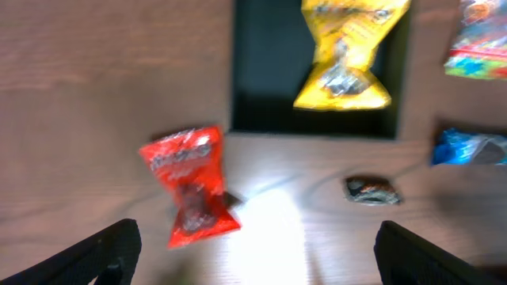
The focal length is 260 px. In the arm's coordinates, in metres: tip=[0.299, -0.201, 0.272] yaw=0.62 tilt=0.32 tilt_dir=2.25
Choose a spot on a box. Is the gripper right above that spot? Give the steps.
Box: pixel (273, 40)
Spot straight below the gripper: (258, 138)
Error right in the image ≈ 0.020 m
Error up in the image ≈ 0.136 m
Image right, in the arm's axes = (cos(yaw), sin(yaw)) = (cos(0.62), sin(0.62)) = (0.814, 0.581)
Image up, in the arm's axes = (-sin(yaw), cos(yaw)) = (-0.581, 0.814)
Move = error right * image right + error up * image up = 0.020 * (0.814, 0.581) + 0.136 * (-0.581, 0.814) = (-0.063, 0.122) m
Goal = tip + move = (0.299, -0.201) + (-0.063, 0.122) = (0.236, -0.079) m
Length of the move = sqrt((-0.063)^2 + 0.122^2) = 0.137 m
Lined up (within 0.02 m)? 0.137 >= 0.02, so no
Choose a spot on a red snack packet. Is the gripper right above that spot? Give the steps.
Red snack packet: pixel (182, 157)
Spot straight below the gripper: (258, 138)
Error right in the image ≈ -0.106 m
Error up in the image ≈ -0.024 m
Image right, in the arm's axes = (cos(yaw), sin(yaw)) = (cos(0.62), sin(0.62)) = (0.814, 0.581)
Image up, in the arm's axes = (-sin(yaw), cos(yaw)) = (-0.581, 0.814)
Move = error right * image right + error up * image up = -0.106 * (0.814, 0.581) + (-0.024) * (-0.581, 0.814) = (-0.072, -0.081) m
Goal = tip + move = (0.299, -0.201) + (-0.072, -0.081) = (0.227, -0.282) m
Length of the move = sqrt((-0.072)^2 + (-0.081)^2) = 0.108 m
Lined up (within 0.02 m)? 0.108 >= 0.02, so no
